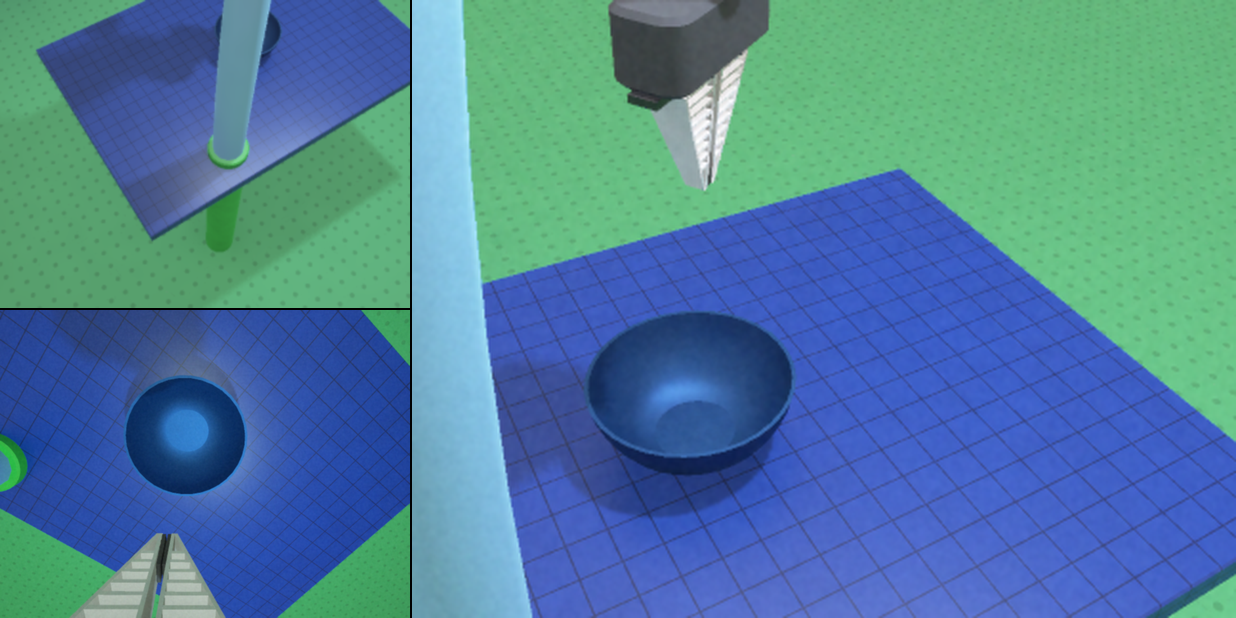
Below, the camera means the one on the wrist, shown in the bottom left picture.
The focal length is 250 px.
Seen from the camera, the bowl seen at (185, 435) lies at a depth of 37.5 cm.
Seen from the camera, the spot at pixel (309, 580) lies at a depth of 48.5 cm.
Seen from the camera, the spot at pixel (357, 552) lies at a depth of 124.9 cm.
Seen from the camera, the spot at pixel (308, 452) lies at a depth of 39.6 cm.
Seen from the camera, the spot at pixel (236, 366) lies at a depth of 34.9 cm.
Seen from the camera, the spot at pixel (253, 366) lies at a depth of 35.0 cm.
In this photo, of the spot at pixel (342, 444) and the spot at pixel (129, 414), the one closer to the camera is the spot at pixel (129, 414).
The distance separating the bowl seen at (185, 435) and the spot at pixel (342, 444) is roughly 24.8 cm.
